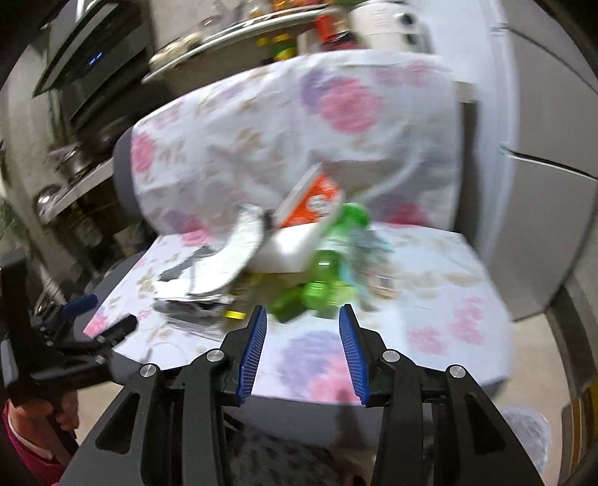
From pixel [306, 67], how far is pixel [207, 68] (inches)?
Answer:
25.7 inches
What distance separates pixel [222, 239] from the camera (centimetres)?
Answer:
52.1 centimetres
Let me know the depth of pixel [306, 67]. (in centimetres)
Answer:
32.4 centimetres
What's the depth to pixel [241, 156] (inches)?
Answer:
15.9 inches
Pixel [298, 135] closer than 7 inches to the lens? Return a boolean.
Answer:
False
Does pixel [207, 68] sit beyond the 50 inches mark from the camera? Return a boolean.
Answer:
False
